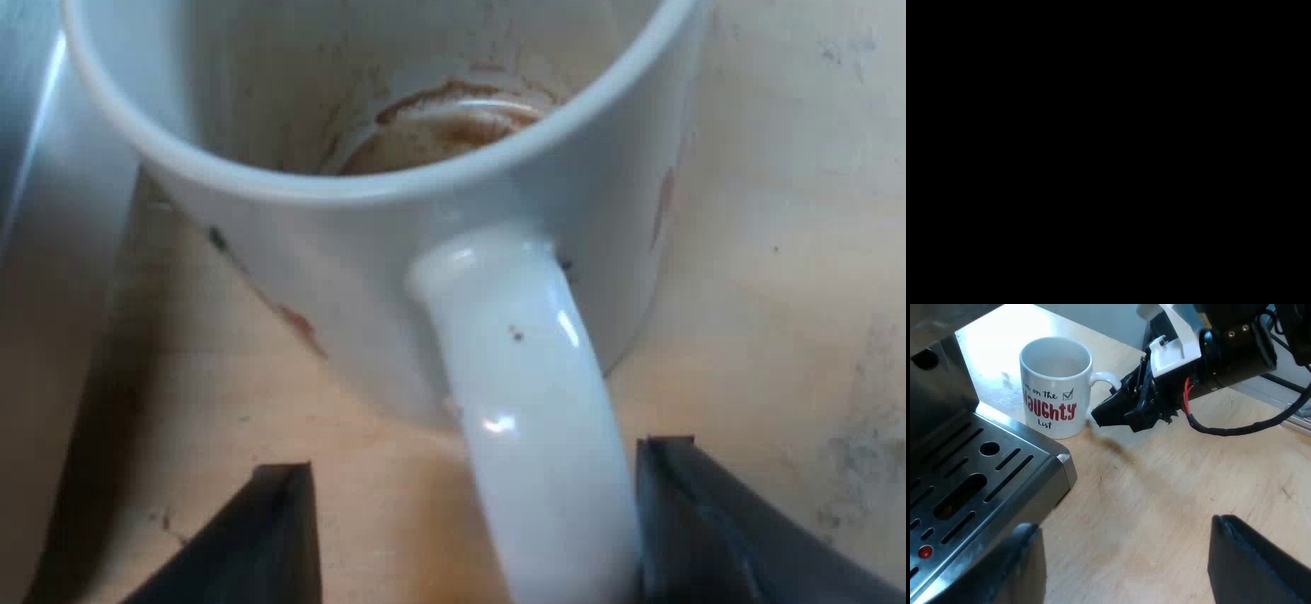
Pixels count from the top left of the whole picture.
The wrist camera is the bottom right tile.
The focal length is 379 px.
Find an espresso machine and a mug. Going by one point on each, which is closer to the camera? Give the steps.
Espresso machine: at (935, 379), depth ≈ 35.0 cm
Mug: at (1055, 385), depth ≈ 40.3 cm
Comparison: 35.0 < 40.3
Closer to the camera: espresso machine
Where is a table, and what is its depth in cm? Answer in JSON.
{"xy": [1179, 491], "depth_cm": 44.2}
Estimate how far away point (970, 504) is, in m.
0.33
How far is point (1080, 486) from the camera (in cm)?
42.9
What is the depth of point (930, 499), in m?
0.33
